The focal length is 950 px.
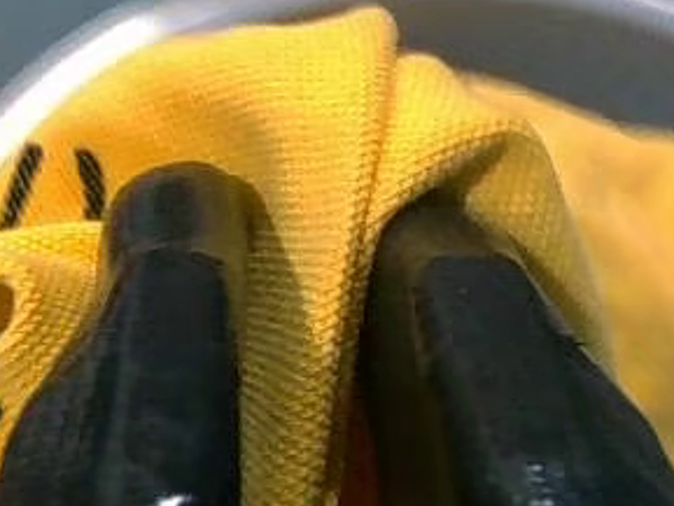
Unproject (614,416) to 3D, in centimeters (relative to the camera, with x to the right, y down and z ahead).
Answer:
(1.8, 1.1, 6.6)

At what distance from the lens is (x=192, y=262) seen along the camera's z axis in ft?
0.236

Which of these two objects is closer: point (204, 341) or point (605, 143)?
point (204, 341)

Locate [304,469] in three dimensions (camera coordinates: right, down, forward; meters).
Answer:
(-0.003, 0.018, 0.081)

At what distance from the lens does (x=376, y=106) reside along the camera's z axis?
0.297ft

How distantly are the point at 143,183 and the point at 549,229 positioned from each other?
0.038m

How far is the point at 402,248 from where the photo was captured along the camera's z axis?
0.259ft

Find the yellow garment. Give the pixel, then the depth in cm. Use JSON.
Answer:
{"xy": [346, 101], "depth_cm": 9.2}

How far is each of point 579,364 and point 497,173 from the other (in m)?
0.026

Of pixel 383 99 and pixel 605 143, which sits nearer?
pixel 383 99

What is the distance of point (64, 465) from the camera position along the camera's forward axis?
62 mm

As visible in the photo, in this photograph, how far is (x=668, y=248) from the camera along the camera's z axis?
26.5cm

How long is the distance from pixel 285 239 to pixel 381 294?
0.012 meters

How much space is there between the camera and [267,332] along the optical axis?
84 mm

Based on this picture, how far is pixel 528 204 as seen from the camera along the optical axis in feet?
0.296

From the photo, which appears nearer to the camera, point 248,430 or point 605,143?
point 248,430

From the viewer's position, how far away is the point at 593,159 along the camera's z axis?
272 millimetres
